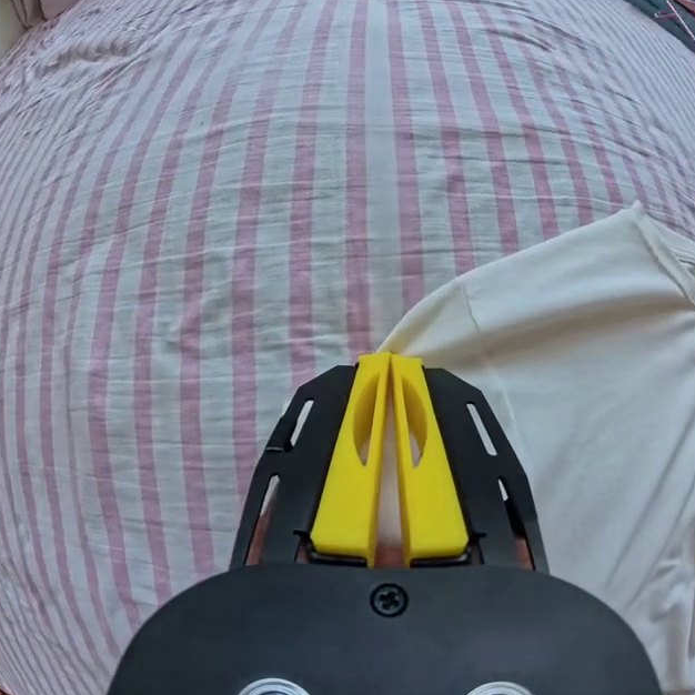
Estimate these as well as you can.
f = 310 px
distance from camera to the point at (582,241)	0.152 m
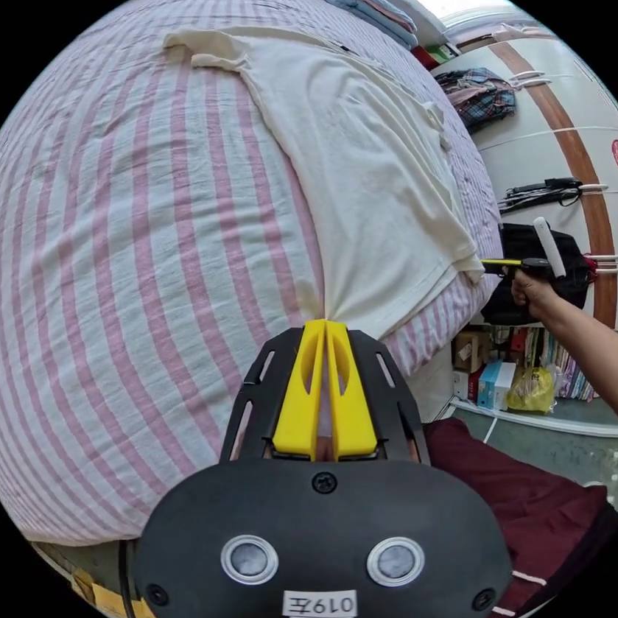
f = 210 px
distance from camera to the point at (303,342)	0.102 m
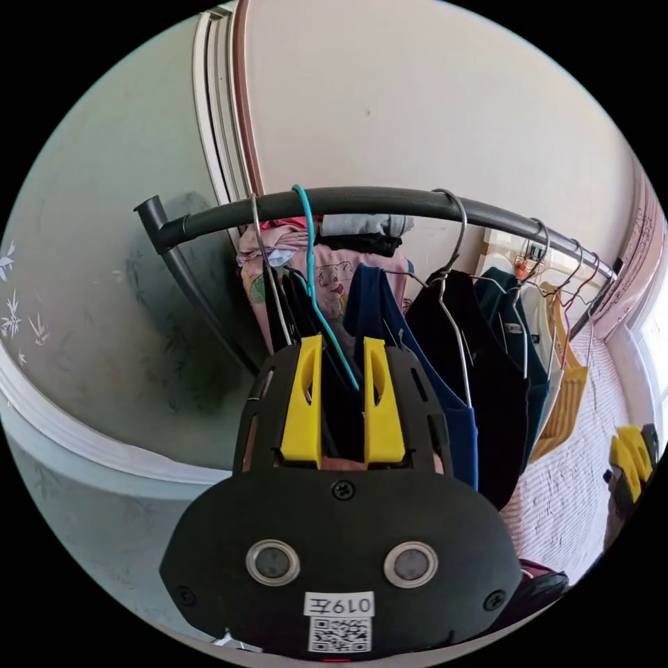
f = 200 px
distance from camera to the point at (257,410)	0.074 m
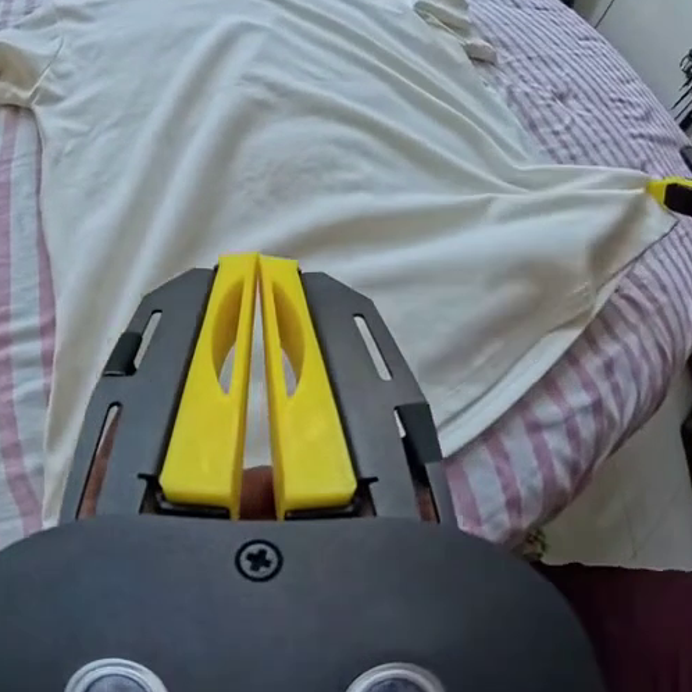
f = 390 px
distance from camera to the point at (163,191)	0.205 m
